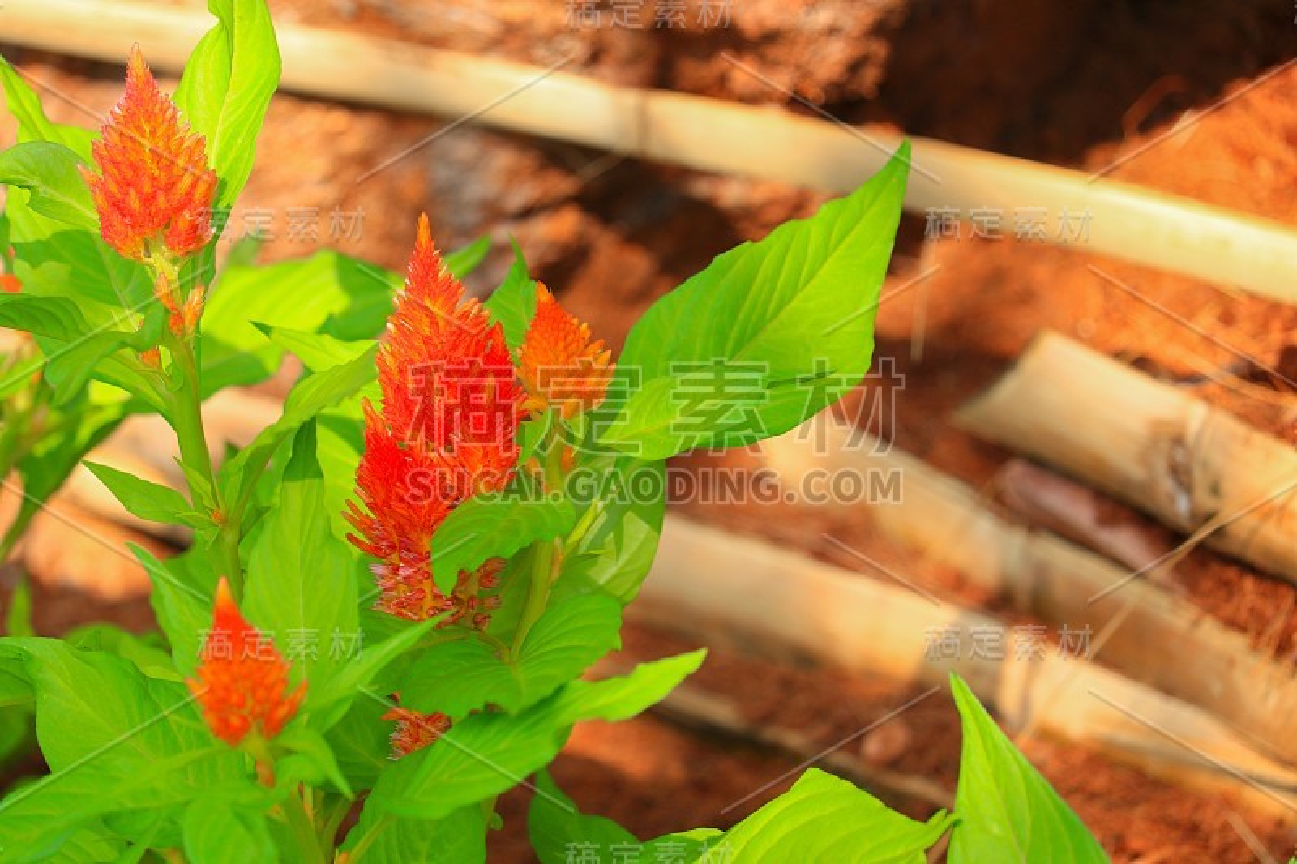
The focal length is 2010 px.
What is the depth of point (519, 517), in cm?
51.3
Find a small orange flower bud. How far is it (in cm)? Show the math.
Location: (151, 174)
Edge pixels: (133, 47), (171, 253)
Apparent size = √((171 - 133)² + (253 - 47)²) = 209 px
True size ≈ 5.5 cm
Distance = focal length · true size / apparent size = 2010 · 5.5 / 209 = 52.9 cm
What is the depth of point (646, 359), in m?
0.58
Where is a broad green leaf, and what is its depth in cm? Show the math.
Location: (514, 743)
Edge pixels: (368, 804), (702, 655)
Apparent size = √((702 - 368)² + (804 - 655)²) = 366 px
True size ≈ 9.0 cm
Distance = focal length · true size / apparent size = 2010 · 9.0 / 366 = 49.4 cm
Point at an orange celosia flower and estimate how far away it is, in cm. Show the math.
Location: (433, 436)
Edge pixels: (417, 618), (427, 219)
Apparent size = √((427 - 417)² + (618 - 219)²) = 399 px
True size ≈ 10.1 cm
Distance = focal length · true size / apparent size = 2010 · 10.1 / 399 = 50.9 cm
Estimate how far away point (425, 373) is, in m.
0.51
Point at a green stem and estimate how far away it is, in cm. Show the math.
Location: (205, 459)
Edge pixels: (172, 336), (237, 595)
Apparent size = √((237 - 172)² + (595 - 336)²) = 267 px
True size ≈ 7.5 cm
Distance = focal length · true size / apparent size = 2010 · 7.5 / 267 = 56.5 cm
